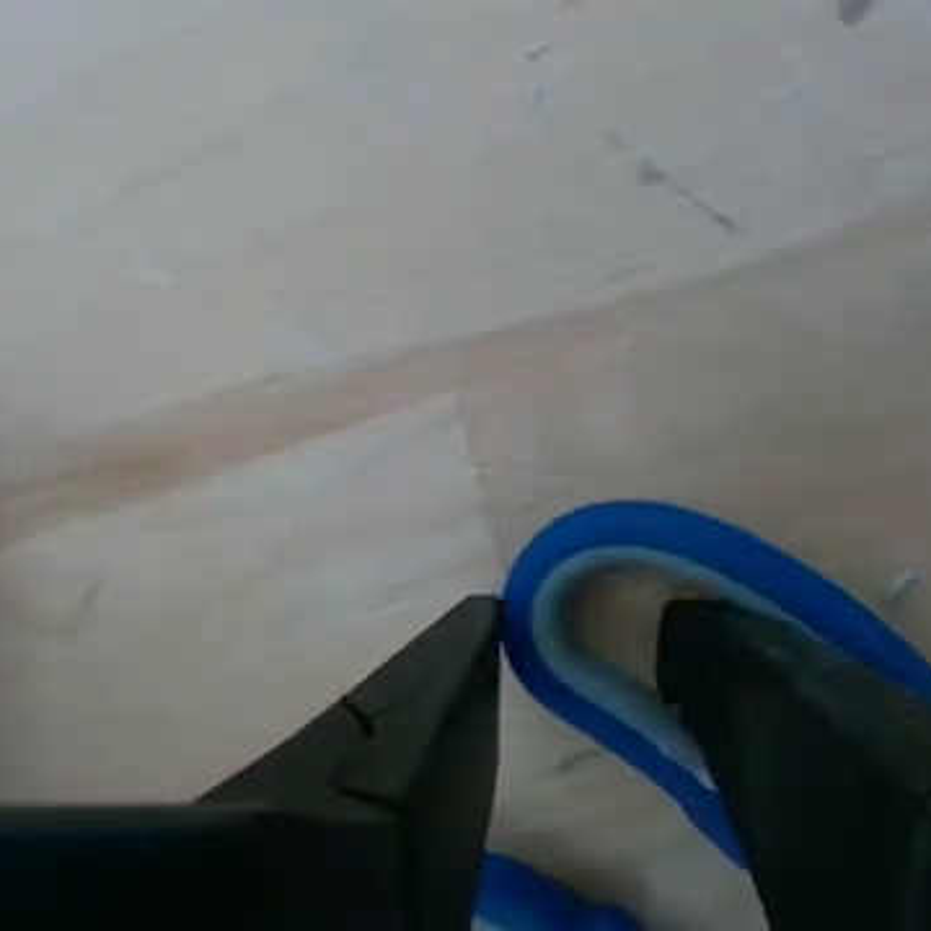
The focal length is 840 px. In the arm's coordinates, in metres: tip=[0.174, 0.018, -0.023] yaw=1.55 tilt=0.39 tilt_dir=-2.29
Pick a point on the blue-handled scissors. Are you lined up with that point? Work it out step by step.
Blue-handled scissors: pixel (782, 572)
Going straight down, the gripper lands at: (596, 619)
Offset right in the image: about 0.024 m
Offset up in the image: about 0.010 m
Image right, in the arm's axes = (cos(yaw), sin(yaw)) = (cos(1.55), sin(1.55)) = (0.021, 1.000)
Image up, in the arm's axes = (-sin(yaw), cos(yaw)) = (-1.000, 0.021)
Move = offset right * image right + offset up * image up = 0.024 * (0.021, 1.000) + 0.010 * (-1.000, 0.021) = (-0.009, 0.024) m
New position = tip + move = (0.174, 0.018) + (-0.009, 0.024) = (0.165, 0.042) m
Length of the move = sqrt((-0.009)^2 + 0.024^2) = 0.026 m
Lined up (within 0.02 m)? 0.026 >= 0.02, so no
